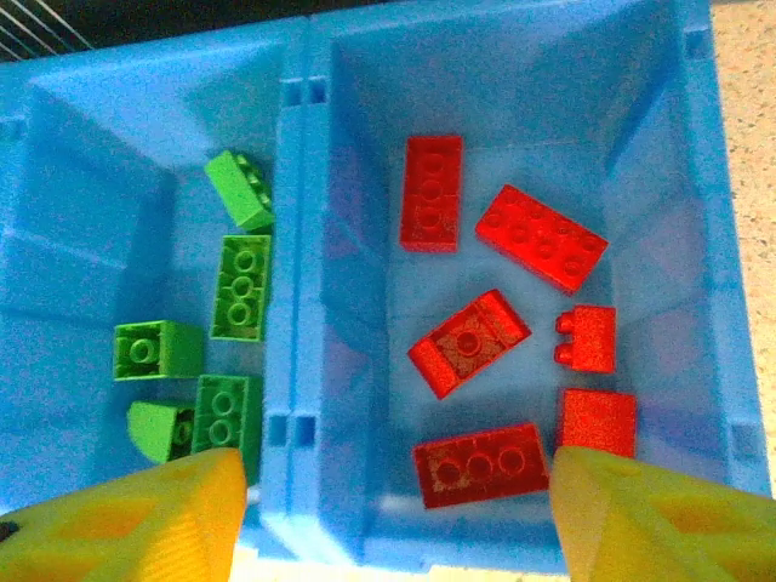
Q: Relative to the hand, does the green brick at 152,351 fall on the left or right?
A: Left.
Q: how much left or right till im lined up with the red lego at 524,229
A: Right: 70 mm.
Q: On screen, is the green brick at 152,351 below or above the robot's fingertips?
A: Above.
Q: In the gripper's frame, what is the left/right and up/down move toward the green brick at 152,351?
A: Left: 136 mm, then down: 73 mm.
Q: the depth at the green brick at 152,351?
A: 266 mm.
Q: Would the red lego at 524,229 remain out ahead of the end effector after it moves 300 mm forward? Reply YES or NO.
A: NO.
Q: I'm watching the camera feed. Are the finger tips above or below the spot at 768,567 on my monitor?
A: Above.
